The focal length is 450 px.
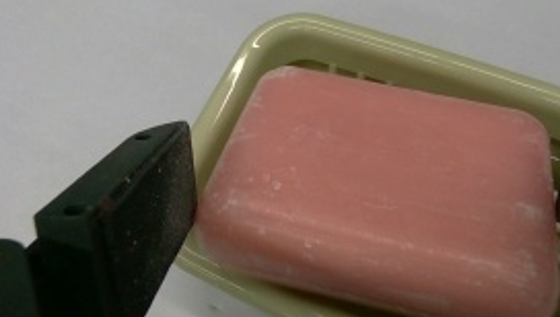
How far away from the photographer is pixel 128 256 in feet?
0.244

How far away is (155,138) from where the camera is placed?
3.49 inches

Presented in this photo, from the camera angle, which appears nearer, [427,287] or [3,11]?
[427,287]

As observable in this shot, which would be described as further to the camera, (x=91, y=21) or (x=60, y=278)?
(x=91, y=21)

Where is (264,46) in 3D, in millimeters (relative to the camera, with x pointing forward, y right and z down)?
(140, -5, -35)

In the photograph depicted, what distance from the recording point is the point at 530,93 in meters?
0.117

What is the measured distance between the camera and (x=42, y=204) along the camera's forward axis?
17.2 cm

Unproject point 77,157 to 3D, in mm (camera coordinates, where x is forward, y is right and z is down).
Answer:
(176, -74, -1)

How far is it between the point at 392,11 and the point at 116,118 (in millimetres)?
115

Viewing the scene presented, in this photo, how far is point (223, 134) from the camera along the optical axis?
134 mm

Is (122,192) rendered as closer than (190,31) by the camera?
Yes

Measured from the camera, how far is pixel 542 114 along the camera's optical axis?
117 mm

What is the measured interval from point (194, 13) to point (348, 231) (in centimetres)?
14.1

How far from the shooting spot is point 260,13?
18.4 centimetres

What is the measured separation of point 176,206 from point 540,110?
0.324 ft

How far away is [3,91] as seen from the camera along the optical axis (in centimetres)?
19.5

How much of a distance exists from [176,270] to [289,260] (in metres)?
0.067

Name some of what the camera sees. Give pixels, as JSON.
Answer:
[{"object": "pink rectangular soap bar", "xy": [386, 196]}]
